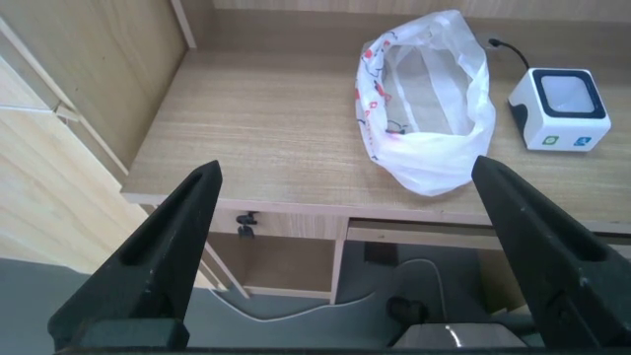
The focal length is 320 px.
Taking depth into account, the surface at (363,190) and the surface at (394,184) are 1.8 in apart.
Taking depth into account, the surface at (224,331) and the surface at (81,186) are 26.1 in apart.
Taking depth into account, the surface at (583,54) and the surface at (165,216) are 31.7 in apart.
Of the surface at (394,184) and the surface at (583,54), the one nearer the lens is the surface at (394,184).
